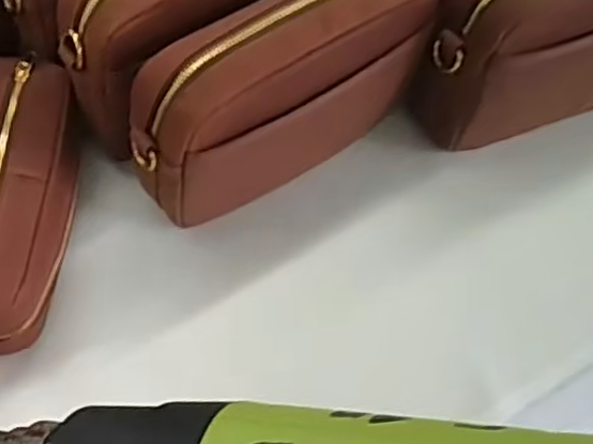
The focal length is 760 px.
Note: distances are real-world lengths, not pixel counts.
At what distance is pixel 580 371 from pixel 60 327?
306mm

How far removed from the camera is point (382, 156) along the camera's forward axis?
1.719 feet

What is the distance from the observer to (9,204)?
1.369 feet

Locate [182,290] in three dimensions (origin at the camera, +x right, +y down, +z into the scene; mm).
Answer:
(-71, 43, 466)

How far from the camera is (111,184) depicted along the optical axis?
1.610 ft

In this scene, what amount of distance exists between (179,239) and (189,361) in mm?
80

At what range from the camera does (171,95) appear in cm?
39.8

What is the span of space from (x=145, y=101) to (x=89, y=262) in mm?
116

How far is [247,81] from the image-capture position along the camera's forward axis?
1.313ft

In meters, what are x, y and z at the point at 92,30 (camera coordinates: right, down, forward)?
(-0.115, -0.108, 0.422)

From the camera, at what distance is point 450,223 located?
0.518 metres

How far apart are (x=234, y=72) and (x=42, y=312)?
0.175 meters

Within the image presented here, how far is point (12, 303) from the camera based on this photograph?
1.281 ft

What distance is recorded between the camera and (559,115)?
531 mm

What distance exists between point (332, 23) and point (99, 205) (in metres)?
0.184

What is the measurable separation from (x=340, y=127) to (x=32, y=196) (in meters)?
0.195

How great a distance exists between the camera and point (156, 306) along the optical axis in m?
0.458

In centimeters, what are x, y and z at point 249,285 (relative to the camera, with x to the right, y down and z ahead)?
(-3.0, 4.0, 48.2)
